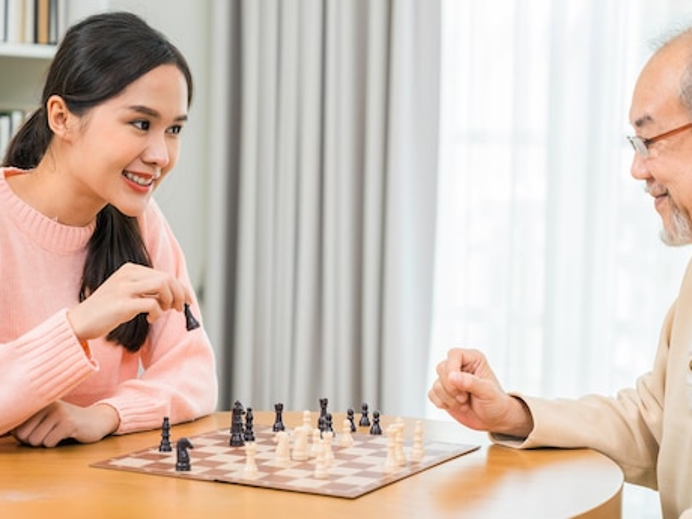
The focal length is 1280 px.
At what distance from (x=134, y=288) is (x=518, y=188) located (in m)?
1.92

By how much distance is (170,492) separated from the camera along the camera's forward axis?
1.78 meters

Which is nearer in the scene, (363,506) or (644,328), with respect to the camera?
(363,506)

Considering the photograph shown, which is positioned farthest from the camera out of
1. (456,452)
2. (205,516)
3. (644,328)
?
(644,328)

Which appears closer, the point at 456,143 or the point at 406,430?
the point at 406,430

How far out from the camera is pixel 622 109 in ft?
11.7

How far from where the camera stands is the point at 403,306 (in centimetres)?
388

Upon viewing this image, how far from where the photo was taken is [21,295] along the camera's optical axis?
2.25 m

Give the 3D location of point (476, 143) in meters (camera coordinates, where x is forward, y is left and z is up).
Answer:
(3.81, -0.39, 0.35)

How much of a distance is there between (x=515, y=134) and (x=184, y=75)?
1.60 meters

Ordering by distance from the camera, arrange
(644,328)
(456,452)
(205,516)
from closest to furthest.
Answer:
(205,516), (456,452), (644,328)

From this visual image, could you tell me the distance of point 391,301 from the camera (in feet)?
12.7

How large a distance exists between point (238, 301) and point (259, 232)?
0.77ft

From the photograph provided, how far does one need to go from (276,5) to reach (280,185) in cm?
57

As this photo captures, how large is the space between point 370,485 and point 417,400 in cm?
210

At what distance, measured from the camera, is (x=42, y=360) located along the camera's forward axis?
6.56ft

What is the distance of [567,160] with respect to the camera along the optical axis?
3.66 metres

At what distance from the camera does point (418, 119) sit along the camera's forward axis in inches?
152

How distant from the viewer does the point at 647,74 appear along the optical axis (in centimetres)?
210

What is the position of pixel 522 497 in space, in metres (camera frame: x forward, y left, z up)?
(1.81, -0.25, -0.34)

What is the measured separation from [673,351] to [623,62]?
1574 millimetres

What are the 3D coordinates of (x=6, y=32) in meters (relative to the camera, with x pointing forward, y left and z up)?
(3.43, 0.91, 0.61)

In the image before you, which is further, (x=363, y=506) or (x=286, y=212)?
(x=286, y=212)
